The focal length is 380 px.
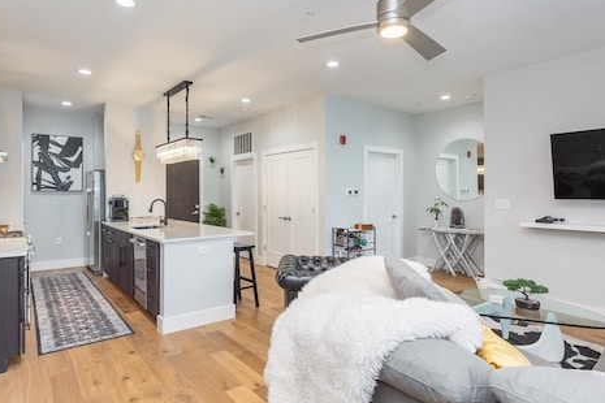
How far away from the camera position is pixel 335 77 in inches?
179

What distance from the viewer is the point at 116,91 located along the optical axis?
5.15 meters

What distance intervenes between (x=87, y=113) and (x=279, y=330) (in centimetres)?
617

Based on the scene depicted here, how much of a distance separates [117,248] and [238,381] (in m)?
3.05

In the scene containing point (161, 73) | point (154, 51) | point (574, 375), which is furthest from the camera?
point (161, 73)

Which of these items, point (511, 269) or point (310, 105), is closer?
point (511, 269)

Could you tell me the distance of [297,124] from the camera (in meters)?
5.93

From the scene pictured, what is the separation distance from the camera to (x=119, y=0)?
8.85 feet

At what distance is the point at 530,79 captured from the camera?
13.8 feet

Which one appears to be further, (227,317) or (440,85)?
(440,85)

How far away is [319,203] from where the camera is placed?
5.57m

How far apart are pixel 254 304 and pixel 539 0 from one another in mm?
3847

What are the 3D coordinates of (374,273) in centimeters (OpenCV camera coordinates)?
(40, 40, 219)

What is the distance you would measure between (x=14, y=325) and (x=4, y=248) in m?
0.57

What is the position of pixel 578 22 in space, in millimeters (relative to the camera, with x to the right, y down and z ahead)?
(2277, -1481, 3119)

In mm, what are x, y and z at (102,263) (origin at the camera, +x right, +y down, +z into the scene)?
(-3016, 919, 5813)

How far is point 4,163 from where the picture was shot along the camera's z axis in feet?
16.9

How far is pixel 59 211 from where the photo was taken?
6408 mm

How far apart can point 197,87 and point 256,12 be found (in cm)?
232

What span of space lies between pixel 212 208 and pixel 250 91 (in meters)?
2.91

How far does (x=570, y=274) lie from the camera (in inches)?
161

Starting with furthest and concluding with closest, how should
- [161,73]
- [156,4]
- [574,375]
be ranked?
[161,73] → [156,4] → [574,375]

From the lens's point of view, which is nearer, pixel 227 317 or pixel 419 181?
pixel 227 317
